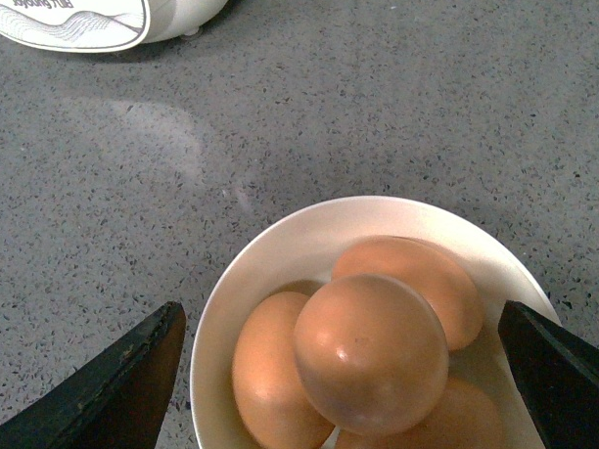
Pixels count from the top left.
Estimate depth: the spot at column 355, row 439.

11.7 cm

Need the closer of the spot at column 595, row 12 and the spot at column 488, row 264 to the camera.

the spot at column 488, row 264

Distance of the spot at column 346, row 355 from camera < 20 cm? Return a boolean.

true

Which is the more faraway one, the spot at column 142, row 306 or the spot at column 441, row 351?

the spot at column 142, row 306

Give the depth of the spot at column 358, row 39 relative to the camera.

26.3 cm

